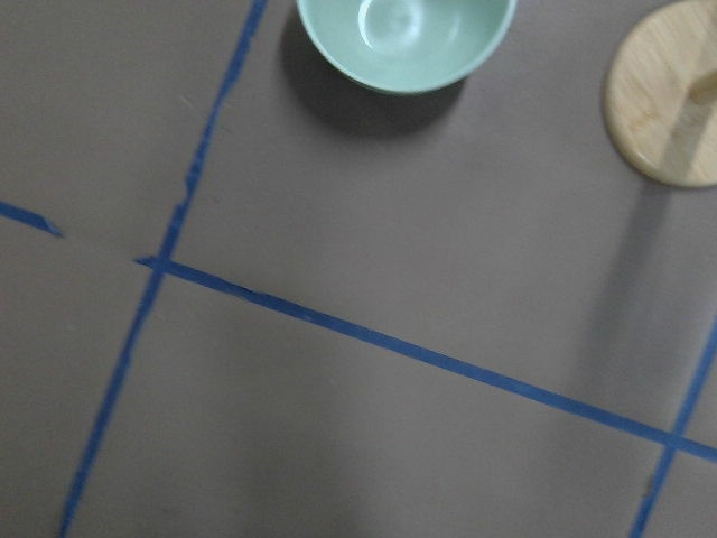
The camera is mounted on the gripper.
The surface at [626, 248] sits three hundred seventy-seven millimetres from the camera.
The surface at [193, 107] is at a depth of three hundred sixty-five millimetres.
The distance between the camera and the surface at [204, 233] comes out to three hundred sixty-nine millimetres.
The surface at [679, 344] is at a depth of three hundred eighty-two millimetres.
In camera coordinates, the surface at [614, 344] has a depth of three hundred eighty millimetres.
